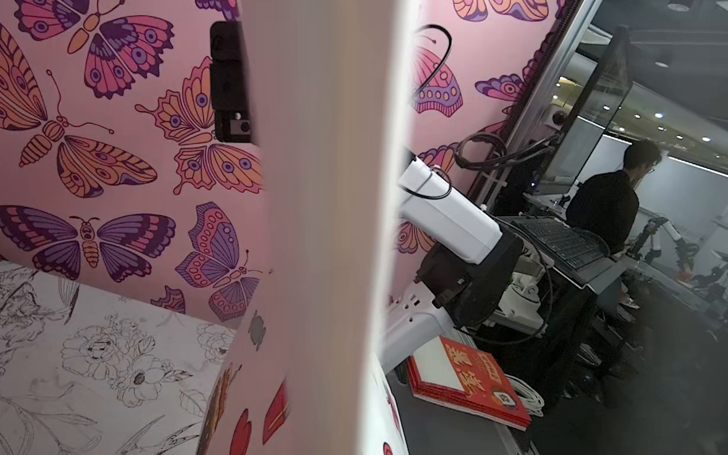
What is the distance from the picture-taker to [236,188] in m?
0.701

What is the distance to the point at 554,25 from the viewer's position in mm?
674

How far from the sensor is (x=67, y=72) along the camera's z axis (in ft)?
1.944

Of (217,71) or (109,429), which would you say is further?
(109,429)

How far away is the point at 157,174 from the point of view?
67.2cm

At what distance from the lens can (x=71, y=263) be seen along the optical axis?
0.714 meters

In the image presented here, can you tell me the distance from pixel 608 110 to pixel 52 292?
0.954m

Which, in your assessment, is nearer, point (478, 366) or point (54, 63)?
point (54, 63)

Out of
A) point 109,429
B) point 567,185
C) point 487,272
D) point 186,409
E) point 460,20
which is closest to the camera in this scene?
point 487,272

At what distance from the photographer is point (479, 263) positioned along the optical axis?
47.6 cm

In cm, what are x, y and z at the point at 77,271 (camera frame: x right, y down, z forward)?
(-55.0, 7.9, 72.2)

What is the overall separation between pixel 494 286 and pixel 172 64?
1.865 ft

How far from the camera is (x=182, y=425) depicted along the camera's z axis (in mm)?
560

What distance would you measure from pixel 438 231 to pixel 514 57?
1.324 ft

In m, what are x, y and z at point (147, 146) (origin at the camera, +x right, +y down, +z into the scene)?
(-0.373, -0.131, 0.652)

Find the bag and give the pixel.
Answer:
(324, 175)

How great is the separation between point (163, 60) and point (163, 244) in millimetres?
309

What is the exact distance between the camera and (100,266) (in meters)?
0.724
